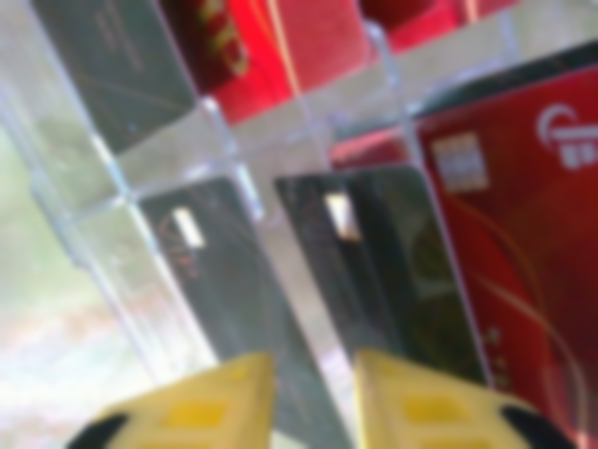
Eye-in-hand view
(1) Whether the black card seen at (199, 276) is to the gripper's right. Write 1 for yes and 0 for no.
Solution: 0
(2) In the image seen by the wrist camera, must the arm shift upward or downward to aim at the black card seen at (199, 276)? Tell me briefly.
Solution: Direction: up.
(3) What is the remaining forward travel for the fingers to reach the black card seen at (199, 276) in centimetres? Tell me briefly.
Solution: About 2.3 cm, forward only.
